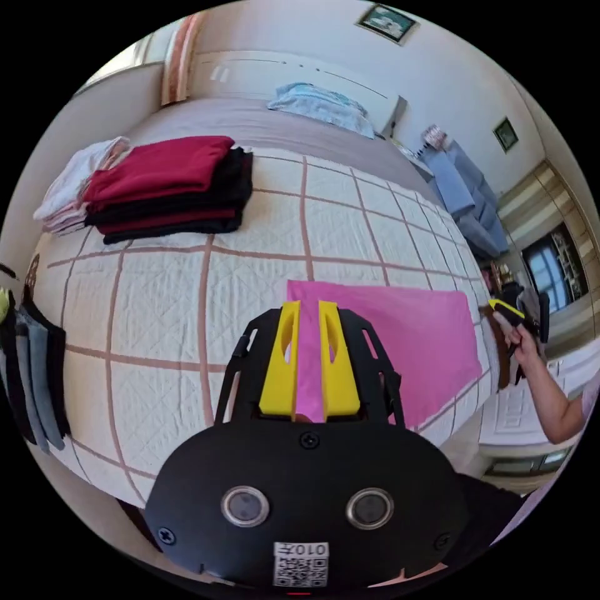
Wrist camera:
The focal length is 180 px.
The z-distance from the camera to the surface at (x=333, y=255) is 406 mm.
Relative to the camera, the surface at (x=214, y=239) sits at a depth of 331 mm.
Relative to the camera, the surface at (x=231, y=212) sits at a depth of 303 mm.
